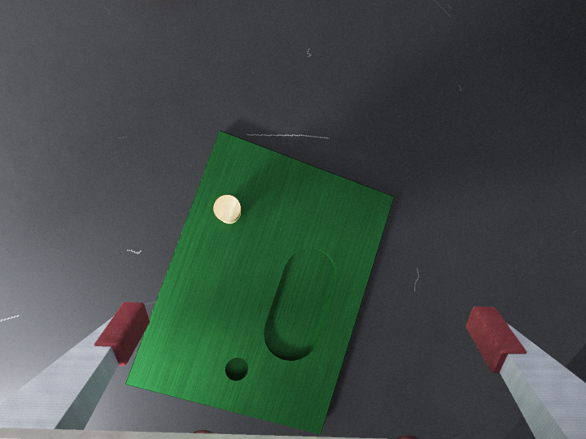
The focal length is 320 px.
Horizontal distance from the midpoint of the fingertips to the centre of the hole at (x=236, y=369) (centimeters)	5 centimeters
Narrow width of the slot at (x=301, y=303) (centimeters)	3 centimeters
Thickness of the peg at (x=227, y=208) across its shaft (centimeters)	1 centimeter
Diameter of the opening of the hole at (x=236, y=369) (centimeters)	1 centimeter
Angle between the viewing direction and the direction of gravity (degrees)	9 degrees
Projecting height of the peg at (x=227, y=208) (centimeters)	3 centimeters
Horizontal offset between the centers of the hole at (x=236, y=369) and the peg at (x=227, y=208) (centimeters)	8 centimeters
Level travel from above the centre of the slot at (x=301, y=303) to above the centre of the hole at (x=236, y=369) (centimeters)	4 centimeters
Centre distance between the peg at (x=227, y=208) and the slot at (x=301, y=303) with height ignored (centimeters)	6 centimeters
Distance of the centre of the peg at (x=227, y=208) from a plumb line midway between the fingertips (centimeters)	5 centimeters
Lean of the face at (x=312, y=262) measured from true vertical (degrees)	90 degrees
